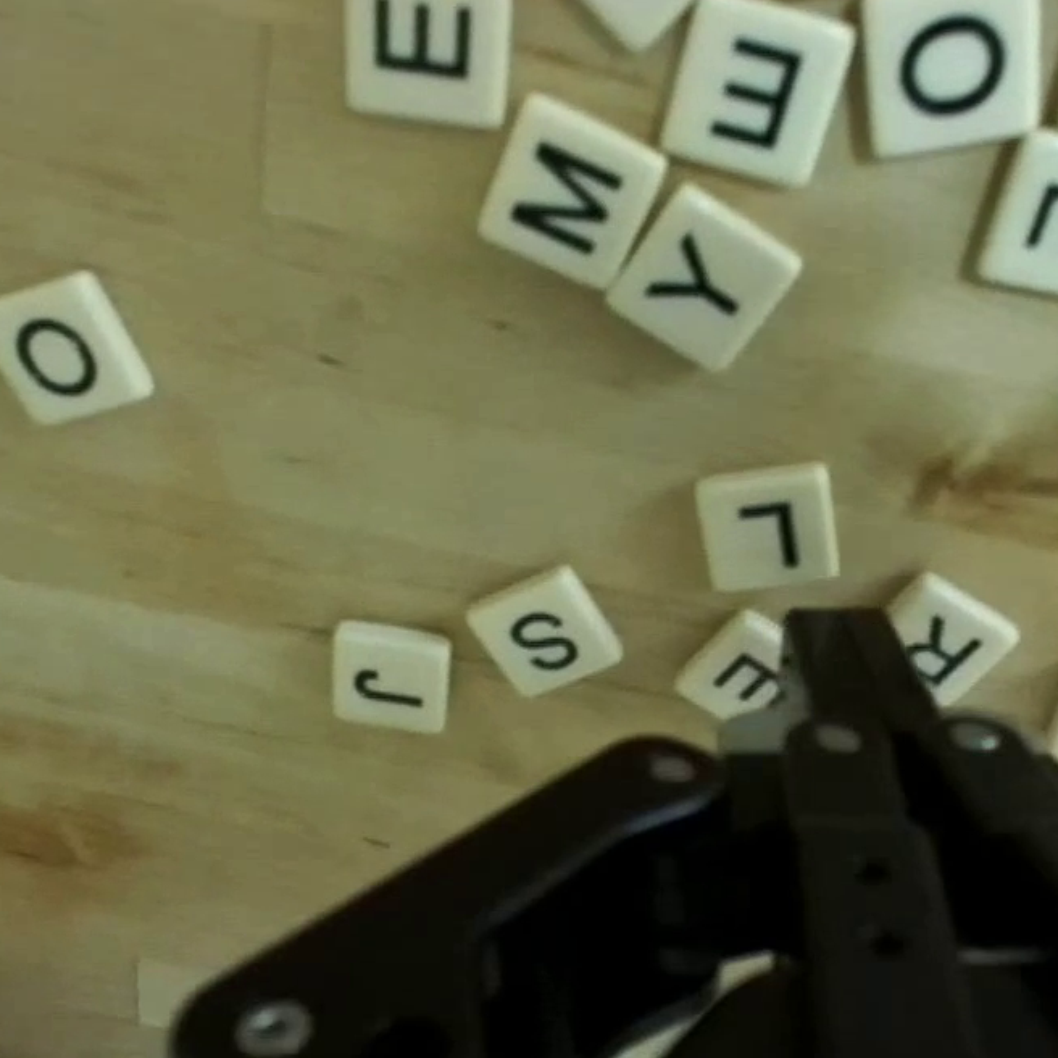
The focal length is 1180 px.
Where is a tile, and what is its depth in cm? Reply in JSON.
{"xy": [770, 52], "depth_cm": 13.5}
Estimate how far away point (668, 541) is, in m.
0.18
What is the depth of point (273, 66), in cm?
14.4
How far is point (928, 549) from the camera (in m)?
0.18
